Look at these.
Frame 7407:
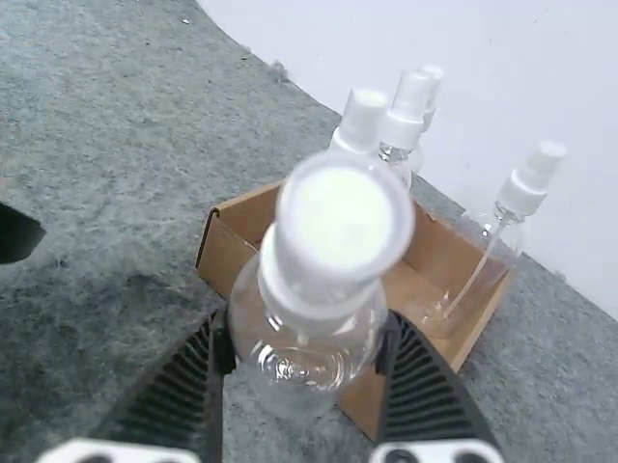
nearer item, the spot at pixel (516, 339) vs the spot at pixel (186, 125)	The spot at pixel (516, 339).
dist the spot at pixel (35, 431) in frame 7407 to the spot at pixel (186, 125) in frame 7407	27.8cm.
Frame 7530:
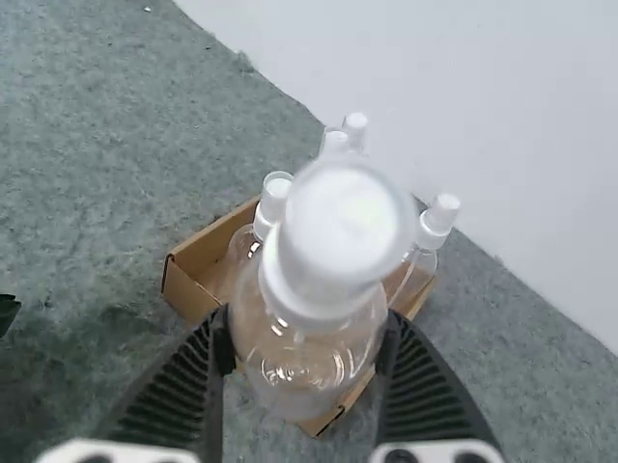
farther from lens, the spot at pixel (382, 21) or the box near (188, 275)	The spot at pixel (382, 21).
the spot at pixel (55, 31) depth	48.8cm.
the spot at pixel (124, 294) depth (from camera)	30.8cm.
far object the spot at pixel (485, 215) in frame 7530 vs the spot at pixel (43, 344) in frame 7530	The spot at pixel (485, 215) in frame 7530.
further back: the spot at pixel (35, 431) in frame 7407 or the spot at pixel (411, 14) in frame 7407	The spot at pixel (411, 14) in frame 7407.
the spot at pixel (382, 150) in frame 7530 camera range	52.0cm.
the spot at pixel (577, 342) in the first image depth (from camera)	34.0cm.
